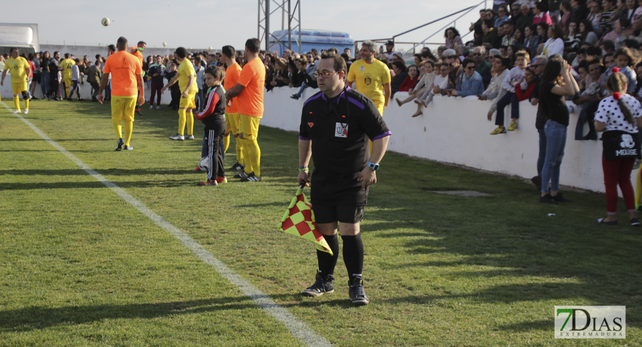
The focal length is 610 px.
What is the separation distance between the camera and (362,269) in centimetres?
538

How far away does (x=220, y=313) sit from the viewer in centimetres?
429

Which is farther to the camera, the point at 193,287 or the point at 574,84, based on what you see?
the point at 574,84

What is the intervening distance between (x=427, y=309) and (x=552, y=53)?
9.94 metres

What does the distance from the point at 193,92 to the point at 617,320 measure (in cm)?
1195

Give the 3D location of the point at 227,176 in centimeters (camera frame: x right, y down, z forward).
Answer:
(-161, 5, 1040)

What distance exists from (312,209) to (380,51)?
60.4ft

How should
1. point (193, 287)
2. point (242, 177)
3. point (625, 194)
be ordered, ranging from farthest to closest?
point (242, 177) → point (625, 194) → point (193, 287)

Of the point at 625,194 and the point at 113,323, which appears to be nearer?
the point at 113,323

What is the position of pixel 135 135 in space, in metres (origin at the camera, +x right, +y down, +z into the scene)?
(-4.88, -0.99, 15.88)

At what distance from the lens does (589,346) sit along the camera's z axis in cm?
388

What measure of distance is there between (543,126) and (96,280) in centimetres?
712

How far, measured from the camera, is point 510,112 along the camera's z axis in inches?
439

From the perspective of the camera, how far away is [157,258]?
5531 mm

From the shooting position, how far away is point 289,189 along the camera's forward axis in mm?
9344

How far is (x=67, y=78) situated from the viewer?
29.3 meters

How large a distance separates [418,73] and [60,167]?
27.8 feet

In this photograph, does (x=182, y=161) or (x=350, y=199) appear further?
(x=182, y=161)

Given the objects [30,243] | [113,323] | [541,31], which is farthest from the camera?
[541,31]

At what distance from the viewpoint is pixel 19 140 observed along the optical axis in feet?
45.9

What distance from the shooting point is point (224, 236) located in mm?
6414

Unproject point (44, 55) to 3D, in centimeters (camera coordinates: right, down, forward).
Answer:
(-1341, -570, 2931)

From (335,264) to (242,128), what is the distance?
209 inches
